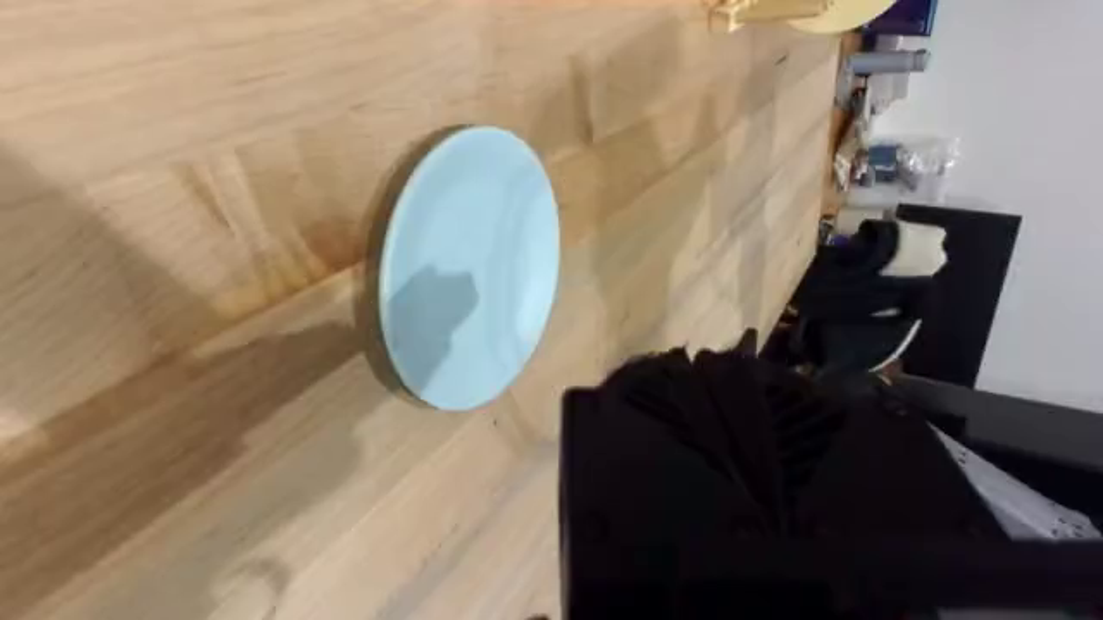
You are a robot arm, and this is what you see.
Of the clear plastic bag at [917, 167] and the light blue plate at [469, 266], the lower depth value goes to the light blue plate.
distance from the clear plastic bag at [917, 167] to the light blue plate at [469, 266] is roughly 255.2 cm
